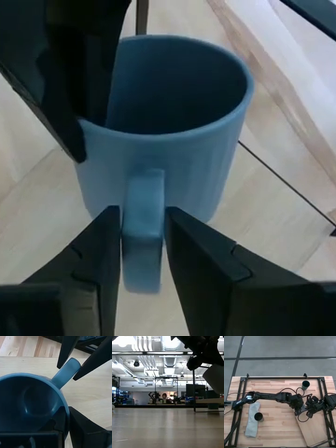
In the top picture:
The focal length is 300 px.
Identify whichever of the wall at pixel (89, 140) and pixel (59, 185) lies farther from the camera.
Pixel (59, 185)

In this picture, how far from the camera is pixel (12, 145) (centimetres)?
27.3 centimetres

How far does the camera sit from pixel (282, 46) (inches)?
12.5 inches

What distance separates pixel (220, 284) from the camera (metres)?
0.069 metres

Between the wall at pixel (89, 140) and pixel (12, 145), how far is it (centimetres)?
19.4 centimetres

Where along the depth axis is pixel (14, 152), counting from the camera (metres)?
0.272 metres

